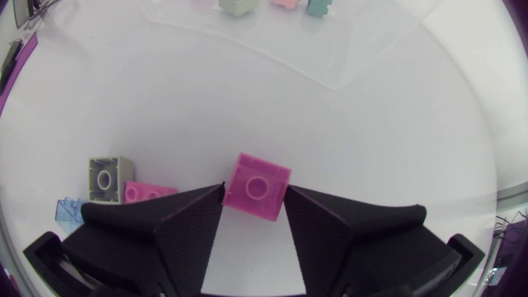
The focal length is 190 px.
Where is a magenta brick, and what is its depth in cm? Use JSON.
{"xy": [256, 192], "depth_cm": 11.7}
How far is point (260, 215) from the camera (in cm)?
11.6
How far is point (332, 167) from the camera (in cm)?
13.1
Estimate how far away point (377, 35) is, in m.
0.192
